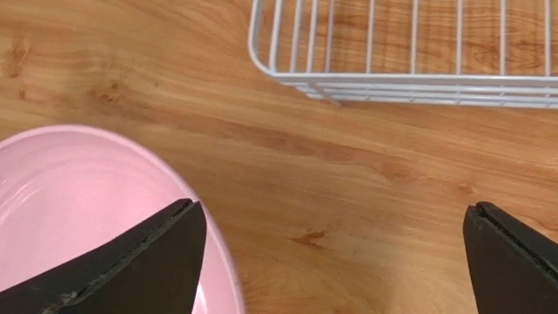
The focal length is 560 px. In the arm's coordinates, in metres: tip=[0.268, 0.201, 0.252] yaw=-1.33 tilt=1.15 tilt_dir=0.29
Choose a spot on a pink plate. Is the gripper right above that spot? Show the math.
Pink plate: pixel (61, 206)
Going straight down, the gripper lands at: (375, 268)
Offset right in the image ≈ -0.151 m
Offset up in the image ≈ 0.025 m
Image right, in the arm's axes = (cos(yaw), sin(yaw)) = (cos(-1.33), sin(-1.33)) = (0.238, -0.971)
Image up, in the arm's axes = (-sin(yaw), cos(yaw)) = (0.971, 0.238)
Move = offset right × image right + offset up × image up = -0.151 × (0.238, -0.971) + 0.025 × (0.971, 0.238) = (-0.012, 0.153) m
Goal = tip + move = (0.268, 0.201) + (-0.012, 0.153) = (0.256, 0.354) m
Length of the move = √((-0.012)² + 0.153²) = 0.153 m
Lined up (within 0.02 m)? 0.153 ≥ 0.02, so no
